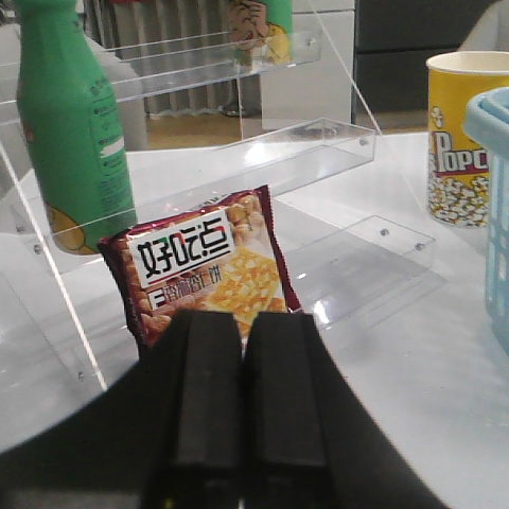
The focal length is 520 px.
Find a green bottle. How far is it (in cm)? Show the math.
Location: (73, 127)
Opposite edges: (24, 133), (117, 112)
Apparent size = √((117 - 24)² + (133 - 112)²) = 95 px
Physical size ≈ 6.4 cm
Depth = focal length · physical size / apparent size = 520 · 6.4 / 95 = 35.0 cm
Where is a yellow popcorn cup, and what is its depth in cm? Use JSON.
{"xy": [452, 113], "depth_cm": 55.4}
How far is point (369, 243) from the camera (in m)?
0.587
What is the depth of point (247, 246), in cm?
40.4
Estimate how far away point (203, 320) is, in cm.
11.1
